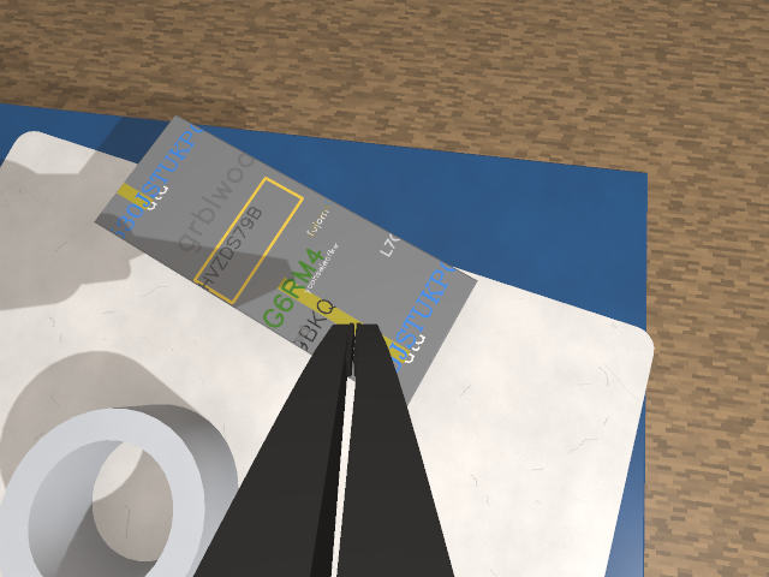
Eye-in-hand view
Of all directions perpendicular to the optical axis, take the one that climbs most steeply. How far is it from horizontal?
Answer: 13 deg
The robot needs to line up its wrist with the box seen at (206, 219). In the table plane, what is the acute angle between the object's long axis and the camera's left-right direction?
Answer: 31 deg
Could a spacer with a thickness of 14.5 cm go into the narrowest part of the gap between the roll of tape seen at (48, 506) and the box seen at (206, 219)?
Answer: no
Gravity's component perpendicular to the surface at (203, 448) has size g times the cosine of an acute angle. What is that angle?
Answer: 90 deg
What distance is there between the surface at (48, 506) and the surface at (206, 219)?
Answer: 18.2 cm
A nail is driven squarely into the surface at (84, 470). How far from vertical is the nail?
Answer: 90 deg
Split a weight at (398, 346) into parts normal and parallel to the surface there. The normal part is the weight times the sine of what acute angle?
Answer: 90 deg
